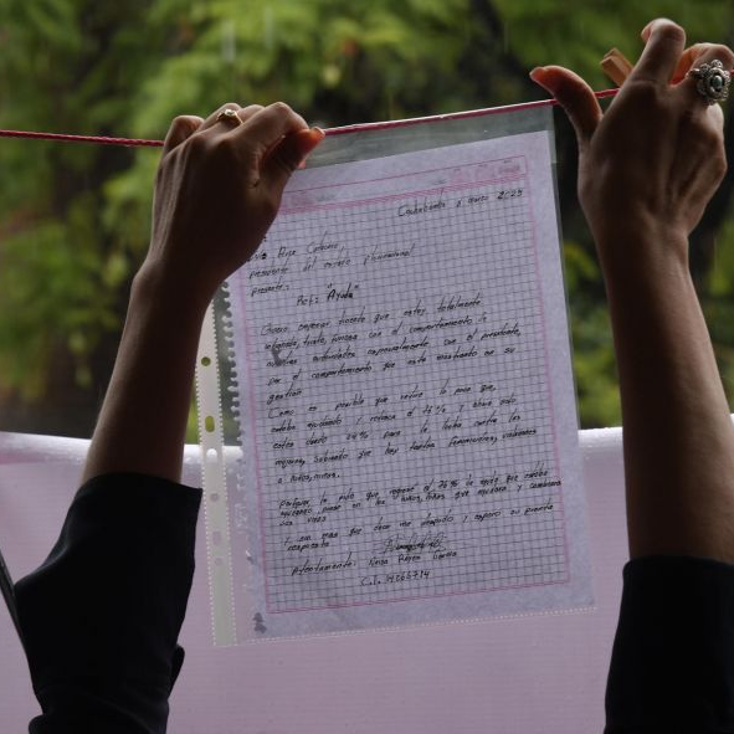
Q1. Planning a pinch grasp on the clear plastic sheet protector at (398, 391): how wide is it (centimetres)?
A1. approx. 21.7 cm

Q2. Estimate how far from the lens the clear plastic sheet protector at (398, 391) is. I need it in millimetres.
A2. approx. 1040 mm

